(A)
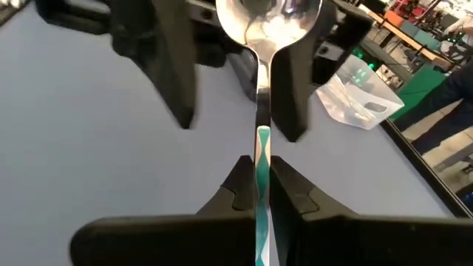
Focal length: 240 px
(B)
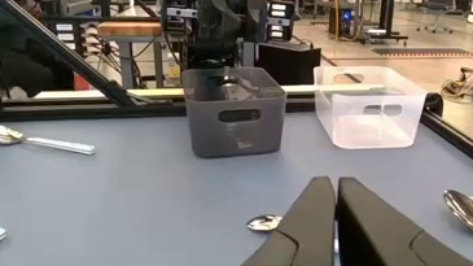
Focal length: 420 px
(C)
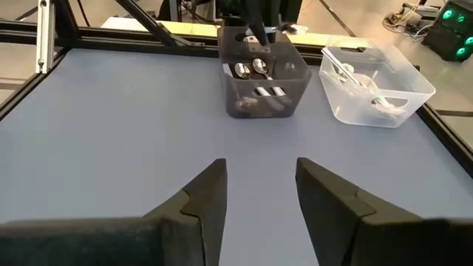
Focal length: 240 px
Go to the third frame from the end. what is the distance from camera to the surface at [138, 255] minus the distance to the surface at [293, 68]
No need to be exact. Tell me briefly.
Depth difference is -8 cm.
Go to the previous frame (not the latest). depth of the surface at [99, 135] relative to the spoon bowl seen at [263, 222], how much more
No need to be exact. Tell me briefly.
Around 25 cm, I think.
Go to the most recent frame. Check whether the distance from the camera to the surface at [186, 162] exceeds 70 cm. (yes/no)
no
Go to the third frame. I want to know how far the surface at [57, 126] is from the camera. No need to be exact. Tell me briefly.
Around 37 cm.
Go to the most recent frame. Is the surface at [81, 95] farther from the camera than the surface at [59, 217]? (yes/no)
yes
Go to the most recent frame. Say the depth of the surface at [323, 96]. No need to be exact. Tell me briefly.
I'd say 48 cm.
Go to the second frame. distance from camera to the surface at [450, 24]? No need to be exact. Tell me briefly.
Maybe 488 cm.
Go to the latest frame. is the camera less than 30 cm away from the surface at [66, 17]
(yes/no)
no
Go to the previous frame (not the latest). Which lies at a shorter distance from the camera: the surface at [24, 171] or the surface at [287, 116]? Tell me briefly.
Should be the surface at [24, 171].
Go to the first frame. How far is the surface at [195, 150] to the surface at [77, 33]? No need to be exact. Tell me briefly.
Approximately 27 cm.
